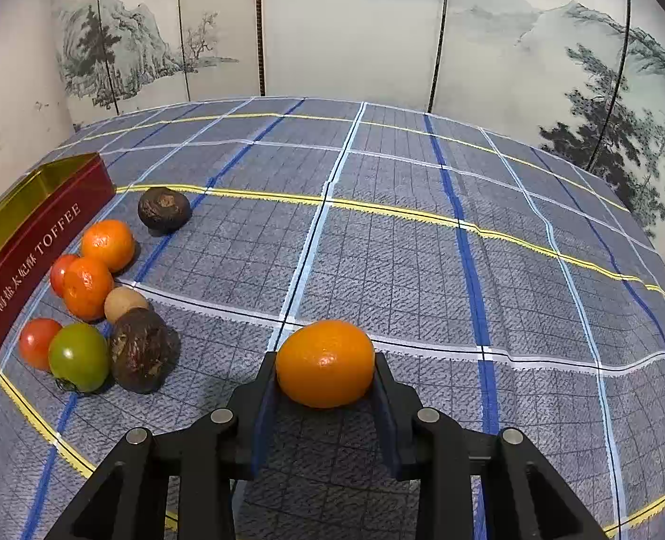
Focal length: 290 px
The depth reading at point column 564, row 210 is 256 millimeters.
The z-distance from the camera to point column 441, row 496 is 45 millimeters.
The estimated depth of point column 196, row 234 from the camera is 189 millimeters.
